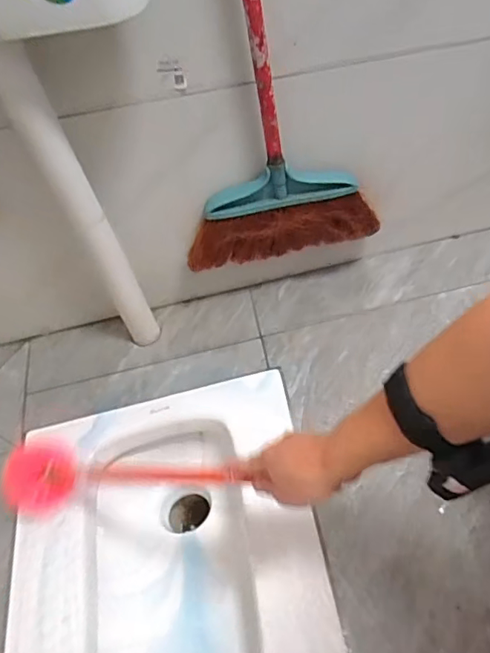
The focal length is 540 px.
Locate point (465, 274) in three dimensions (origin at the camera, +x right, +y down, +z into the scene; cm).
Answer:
(42.3, -10.1, 95.9)

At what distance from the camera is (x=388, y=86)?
0.761 m

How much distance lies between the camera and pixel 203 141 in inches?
31.15

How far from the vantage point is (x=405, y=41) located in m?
0.690

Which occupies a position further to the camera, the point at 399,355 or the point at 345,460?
the point at 399,355

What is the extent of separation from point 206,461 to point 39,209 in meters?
0.475

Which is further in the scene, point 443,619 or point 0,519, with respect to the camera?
point 0,519

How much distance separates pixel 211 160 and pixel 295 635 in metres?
0.658

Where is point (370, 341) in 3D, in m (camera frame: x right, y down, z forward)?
(0.224, 0.024, 0.913)

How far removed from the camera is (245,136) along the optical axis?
789mm

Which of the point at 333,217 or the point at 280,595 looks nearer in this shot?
the point at 280,595

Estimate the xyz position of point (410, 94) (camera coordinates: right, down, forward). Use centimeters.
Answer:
(25.6, -35.7, 77.8)

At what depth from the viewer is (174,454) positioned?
0.938 metres

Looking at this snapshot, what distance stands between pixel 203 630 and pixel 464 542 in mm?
395

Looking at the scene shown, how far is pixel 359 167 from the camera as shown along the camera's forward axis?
2.929 feet

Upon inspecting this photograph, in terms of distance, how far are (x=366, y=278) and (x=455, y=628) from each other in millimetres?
592

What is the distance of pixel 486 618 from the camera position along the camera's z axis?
623 mm

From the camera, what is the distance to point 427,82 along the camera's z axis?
0.762 meters

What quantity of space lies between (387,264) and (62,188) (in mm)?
571

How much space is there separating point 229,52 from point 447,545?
69.5cm

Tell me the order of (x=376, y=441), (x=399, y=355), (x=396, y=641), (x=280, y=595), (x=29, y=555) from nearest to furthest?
(x=376, y=441) → (x=396, y=641) → (x=280, y=595) → (x=29, y=555) → (x=399, y=355)

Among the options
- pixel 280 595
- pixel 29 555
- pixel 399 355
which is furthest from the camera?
pixel 399 355

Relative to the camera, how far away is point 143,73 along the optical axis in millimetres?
693
